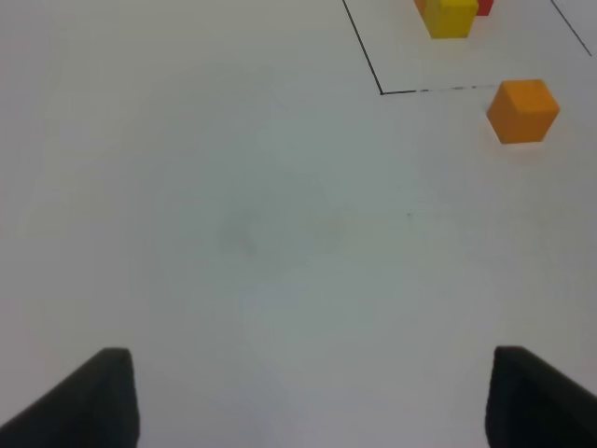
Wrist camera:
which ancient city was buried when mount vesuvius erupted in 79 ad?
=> the roman city of pompeii was buried by the eruption.
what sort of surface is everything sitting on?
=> it's a smooth, plain white surface with some black lines on it.
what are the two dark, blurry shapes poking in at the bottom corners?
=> they're the tips of the gripper's fingers.
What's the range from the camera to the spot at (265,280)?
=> 0.403 m
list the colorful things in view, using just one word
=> cubes
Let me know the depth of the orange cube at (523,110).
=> 0.483 m
